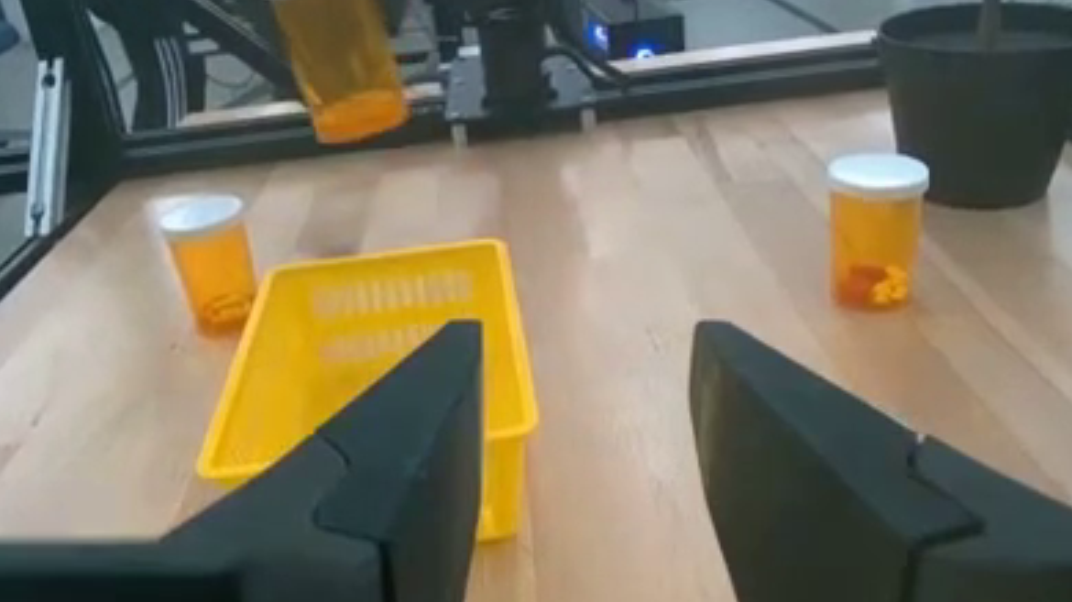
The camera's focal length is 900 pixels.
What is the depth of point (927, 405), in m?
0.37
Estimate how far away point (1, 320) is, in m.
0.53
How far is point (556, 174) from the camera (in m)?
0.65
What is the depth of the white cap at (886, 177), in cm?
40.3
